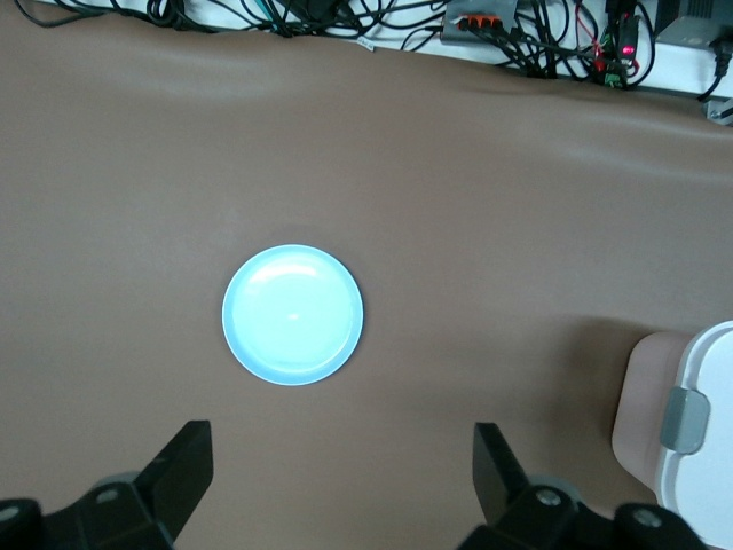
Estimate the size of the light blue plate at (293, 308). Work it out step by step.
True size ≈ 18.4 cm
Edges: (222, 315), (362, 315)
Size in pixels = 362 − 222 = 140 px
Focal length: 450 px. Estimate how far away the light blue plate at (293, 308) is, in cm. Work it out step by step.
Distance from the camera = focal length × true size ÷ size in pixels = 450 × 18.4 ÷ 140 = 59.1 cm
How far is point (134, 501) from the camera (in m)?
0.10
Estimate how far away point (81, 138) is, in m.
0.60
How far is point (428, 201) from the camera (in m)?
0.61
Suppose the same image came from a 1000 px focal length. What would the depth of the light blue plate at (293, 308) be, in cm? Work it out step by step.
Distance from the camera = focal length × true size ÷ size in pixels = 1000 × 18.4 ÷ 140 = 131.4 cm
